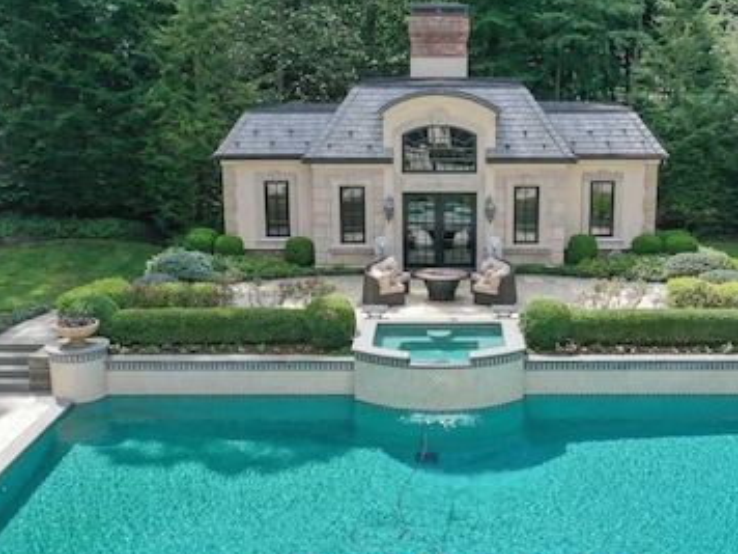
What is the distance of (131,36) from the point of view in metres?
33.8

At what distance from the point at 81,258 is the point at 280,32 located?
1010cm

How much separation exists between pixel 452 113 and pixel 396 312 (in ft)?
19.9

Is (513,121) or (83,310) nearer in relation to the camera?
(83,310)

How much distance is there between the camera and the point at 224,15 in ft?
103

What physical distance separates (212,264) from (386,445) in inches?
423

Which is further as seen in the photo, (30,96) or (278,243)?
(30,96)

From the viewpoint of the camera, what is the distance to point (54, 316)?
956 inches

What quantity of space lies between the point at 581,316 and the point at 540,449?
3876 millimetres

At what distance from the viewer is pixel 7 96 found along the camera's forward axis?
3360 cm

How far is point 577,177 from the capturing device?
28045 mm

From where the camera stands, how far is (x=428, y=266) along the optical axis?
90.0 feet

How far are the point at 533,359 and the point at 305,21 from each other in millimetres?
18418

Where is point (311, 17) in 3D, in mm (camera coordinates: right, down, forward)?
(-1895, -8751, 34271)

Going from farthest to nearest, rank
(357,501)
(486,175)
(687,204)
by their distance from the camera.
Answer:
(687,204), (486,175), (357,501)

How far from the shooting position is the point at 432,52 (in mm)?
28990

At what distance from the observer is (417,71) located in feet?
95.9

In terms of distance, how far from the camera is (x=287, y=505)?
50.1 ft

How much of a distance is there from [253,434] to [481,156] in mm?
11386

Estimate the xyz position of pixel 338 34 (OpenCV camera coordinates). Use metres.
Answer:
(-1.00, -8.30, 34.66)

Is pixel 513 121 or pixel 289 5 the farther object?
pixel 289 5

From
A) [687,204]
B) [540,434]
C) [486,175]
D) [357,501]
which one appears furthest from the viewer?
[687,204]

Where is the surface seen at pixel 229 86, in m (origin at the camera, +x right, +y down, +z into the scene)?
(-4.38, -6.01, 32.13)
